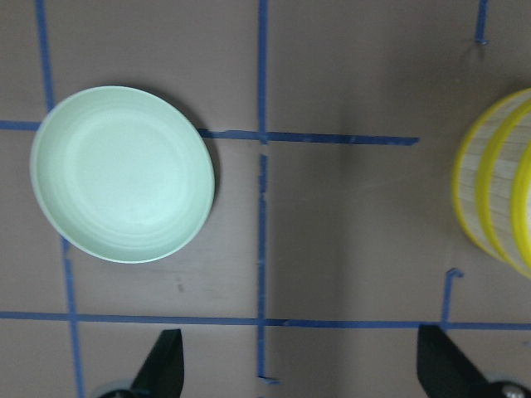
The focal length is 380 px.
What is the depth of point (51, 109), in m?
0.440
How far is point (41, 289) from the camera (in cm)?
48.4
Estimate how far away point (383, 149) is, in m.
0.460
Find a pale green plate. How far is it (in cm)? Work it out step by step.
Position in the image: (120, 165)
Endpoints: (55, 108), (188, 241)
Span in the image = √((188 − 55)² + (241 − 108)²) = 188 px
True span ≈ 20.4 cm
Depth = focal length × true span ÷ span in the image = 380 × 20.4 ÷ 188 = 41.2 cm
